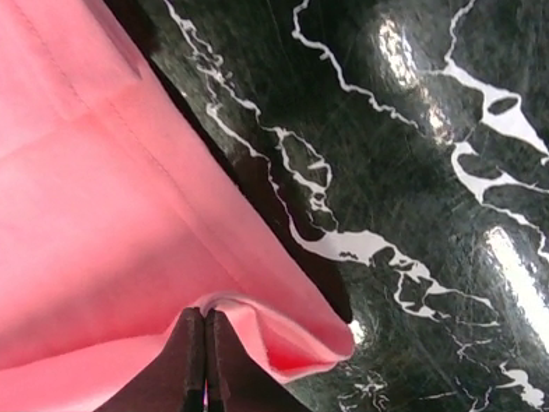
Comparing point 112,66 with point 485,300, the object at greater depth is point 485,300.
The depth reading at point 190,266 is 0.200 m.
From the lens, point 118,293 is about 0.210 m away.
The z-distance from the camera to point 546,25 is 0.147 m.
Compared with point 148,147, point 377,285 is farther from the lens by 0.033 m.
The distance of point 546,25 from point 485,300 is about 0.098 m.
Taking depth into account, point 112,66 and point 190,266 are 0.080 m apart.
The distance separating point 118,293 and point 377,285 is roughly 0.099 m.
